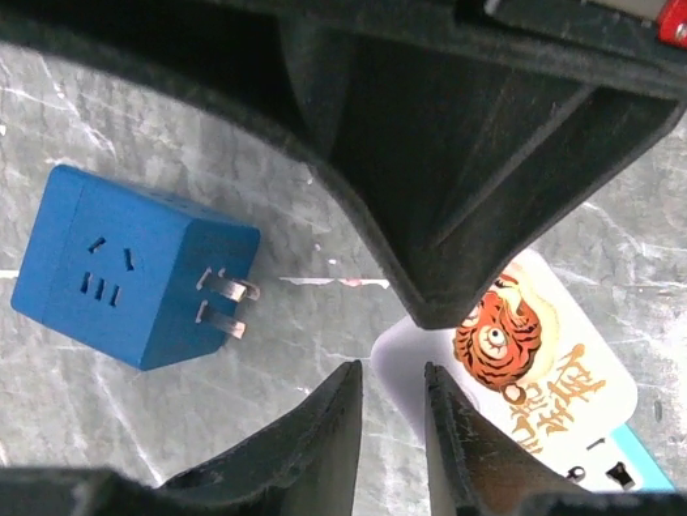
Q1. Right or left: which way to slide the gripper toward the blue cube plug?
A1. Left

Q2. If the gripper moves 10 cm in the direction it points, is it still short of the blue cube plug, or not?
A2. No

